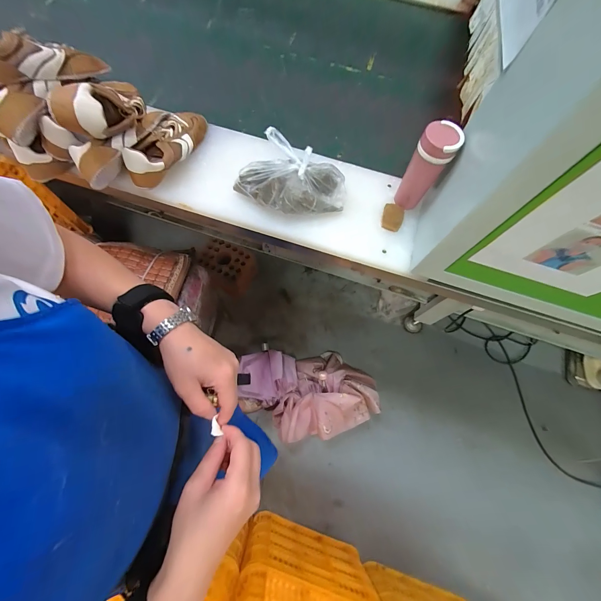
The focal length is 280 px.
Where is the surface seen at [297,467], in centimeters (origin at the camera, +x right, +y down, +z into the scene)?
(-1.2, 67.9, 113.0)

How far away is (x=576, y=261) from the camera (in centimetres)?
41.5

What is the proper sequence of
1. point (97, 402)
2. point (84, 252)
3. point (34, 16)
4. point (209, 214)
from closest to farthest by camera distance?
point (97, 402)
point (84, 252)
point (209, 214)
point (34, 16)

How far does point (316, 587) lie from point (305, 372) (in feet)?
2.075

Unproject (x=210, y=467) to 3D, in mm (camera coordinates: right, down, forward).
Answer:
(-87, 160, 267)

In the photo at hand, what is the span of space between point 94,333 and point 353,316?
1.230 metres

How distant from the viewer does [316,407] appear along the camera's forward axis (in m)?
1.054

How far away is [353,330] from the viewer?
133.8 centimetres

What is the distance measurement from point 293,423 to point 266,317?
0.485 m

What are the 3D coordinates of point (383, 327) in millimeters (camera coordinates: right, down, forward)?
(392, 127, 1322)

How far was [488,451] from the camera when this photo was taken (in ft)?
4.092

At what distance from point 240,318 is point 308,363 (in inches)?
14.55

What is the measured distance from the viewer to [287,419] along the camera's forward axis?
108.7 centimetres

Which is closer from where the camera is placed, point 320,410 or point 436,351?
point 320,410

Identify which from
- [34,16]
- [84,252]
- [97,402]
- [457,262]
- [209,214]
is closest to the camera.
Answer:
[97,402]

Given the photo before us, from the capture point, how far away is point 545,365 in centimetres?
128.3

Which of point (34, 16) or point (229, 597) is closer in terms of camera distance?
point (229, 597)

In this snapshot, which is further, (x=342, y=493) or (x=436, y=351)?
(x=436, y=351)

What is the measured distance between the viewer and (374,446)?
1.148 metres

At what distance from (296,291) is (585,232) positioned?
3.538ft

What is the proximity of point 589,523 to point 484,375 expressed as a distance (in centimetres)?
64.5

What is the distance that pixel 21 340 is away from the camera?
15.9 cm

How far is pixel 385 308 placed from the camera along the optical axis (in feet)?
4.391
